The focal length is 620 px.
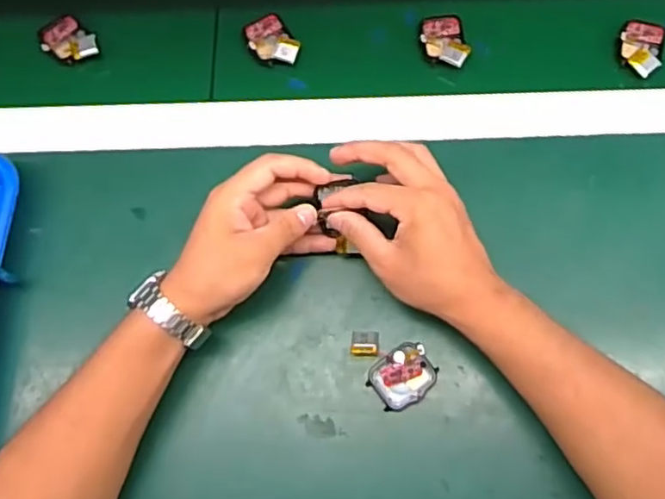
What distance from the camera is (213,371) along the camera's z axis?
467 millimetres

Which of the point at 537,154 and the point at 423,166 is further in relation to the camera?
the point at 537,154

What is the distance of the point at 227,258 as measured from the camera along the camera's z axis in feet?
1.374

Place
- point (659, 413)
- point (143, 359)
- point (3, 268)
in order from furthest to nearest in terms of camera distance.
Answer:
point (3, 268), point (143, 359), point (659, 413)

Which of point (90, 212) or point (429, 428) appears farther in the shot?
point (90, 212)

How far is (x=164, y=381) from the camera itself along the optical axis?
44.4 centimetres

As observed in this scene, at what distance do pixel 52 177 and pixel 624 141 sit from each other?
462 mm

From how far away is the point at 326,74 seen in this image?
1.759 feet

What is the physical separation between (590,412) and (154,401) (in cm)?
29.0

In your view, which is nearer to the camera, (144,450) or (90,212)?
(144,450)

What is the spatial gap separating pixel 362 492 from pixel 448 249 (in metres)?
0.182

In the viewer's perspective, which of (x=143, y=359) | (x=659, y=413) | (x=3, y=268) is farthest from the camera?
(x=3, y=268)

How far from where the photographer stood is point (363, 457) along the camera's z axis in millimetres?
443

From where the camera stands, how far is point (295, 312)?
478 mm

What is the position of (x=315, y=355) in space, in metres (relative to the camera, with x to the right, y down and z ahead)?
(-0.012, 0.079, 0.467)

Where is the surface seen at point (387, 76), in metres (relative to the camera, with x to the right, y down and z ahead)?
(0.048, -0.149, 0.534)

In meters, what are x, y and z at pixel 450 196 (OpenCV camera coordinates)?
(0.080, -0.035, 0.413)

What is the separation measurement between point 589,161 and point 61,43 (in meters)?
0.458

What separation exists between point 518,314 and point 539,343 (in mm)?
22

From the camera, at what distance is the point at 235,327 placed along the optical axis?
475 millimetres

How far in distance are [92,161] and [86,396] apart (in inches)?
7.97

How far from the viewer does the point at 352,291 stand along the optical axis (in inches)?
18.88

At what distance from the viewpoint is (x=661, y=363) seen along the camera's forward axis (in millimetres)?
438
